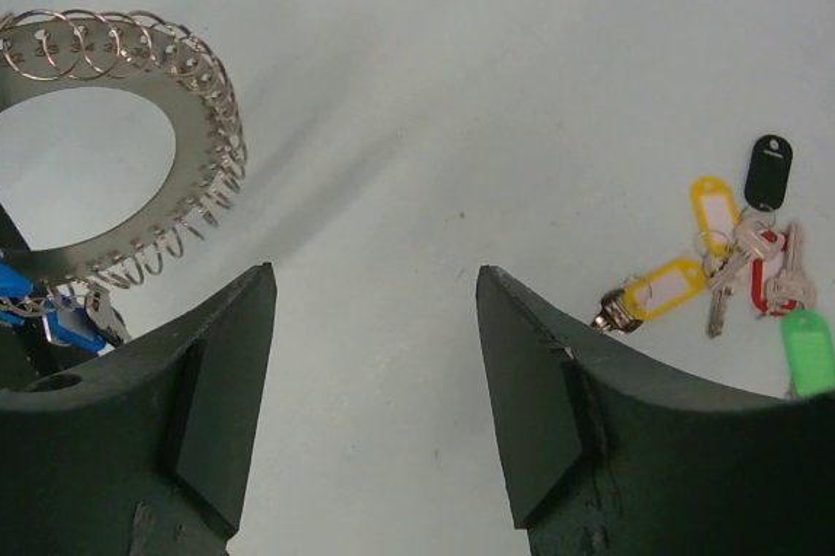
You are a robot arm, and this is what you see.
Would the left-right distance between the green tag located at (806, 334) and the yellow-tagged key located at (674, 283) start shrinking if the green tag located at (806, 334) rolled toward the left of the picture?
Yes.
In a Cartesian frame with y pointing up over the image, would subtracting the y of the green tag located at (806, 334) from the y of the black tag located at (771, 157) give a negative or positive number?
Positive.
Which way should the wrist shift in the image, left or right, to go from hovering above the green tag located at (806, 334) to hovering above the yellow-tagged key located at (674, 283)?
Left.
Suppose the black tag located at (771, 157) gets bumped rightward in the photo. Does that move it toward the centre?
No.
